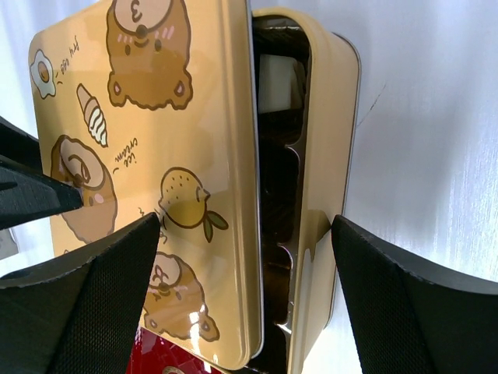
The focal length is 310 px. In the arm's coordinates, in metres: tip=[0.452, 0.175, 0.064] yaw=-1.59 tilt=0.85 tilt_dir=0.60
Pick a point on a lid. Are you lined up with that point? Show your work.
Lid: at (142, 83)
Where the gripper would land if lowered straight down: (244, 223)
Offset right in the picture ~ -0.038 m
Offset up in the picture ~ 0.064 m
Picture right, in the arm's axes = (cos(yaw), sin(yaw)) = (cos(-1.59), sin(-1.59)) = (-0.019, -1.000)
Picture up, in the arm's axes = (-sin(yaw), cos(yaw)) = (1.000, -0.019)
Move = offset right * picture right + offset up * picture up = -0.038 * (-0.019, -1.000) + 0.064 * (1.000, -0.019) = (0.065, 0.037) m
New position = tip + move = (0.452, 0.175) + (0.065, 0.037) = (0.517, 0.212) m
Length of the move = sqrt(0.065**2 + 0.037**2) = 0.075 m
Lined up (within 0.02 m)? 0.075 >= 0.02, so no
